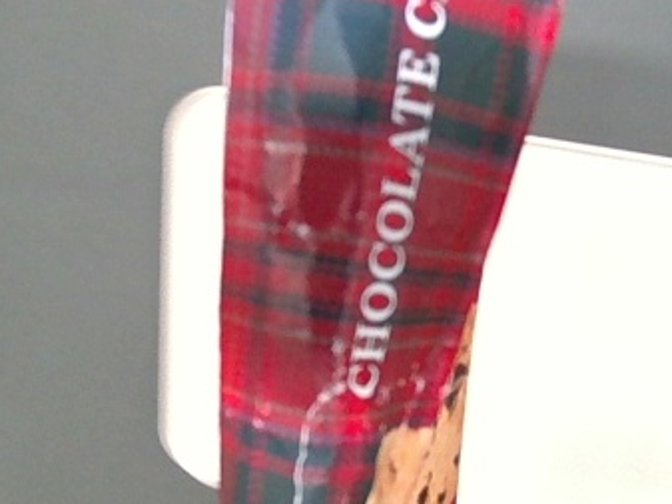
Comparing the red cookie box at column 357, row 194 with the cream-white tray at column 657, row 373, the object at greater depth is the cream-white tray.
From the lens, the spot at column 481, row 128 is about 85 millimeters away.
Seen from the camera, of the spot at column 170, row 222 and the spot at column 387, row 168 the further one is the spot at column 170, row 222.
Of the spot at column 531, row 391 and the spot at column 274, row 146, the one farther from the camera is the spot at column 531, row 391.
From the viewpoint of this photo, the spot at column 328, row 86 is 78 millimeters away.
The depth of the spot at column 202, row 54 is 463 millimeters.
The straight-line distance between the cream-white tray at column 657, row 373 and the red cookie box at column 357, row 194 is 420 millimeters.
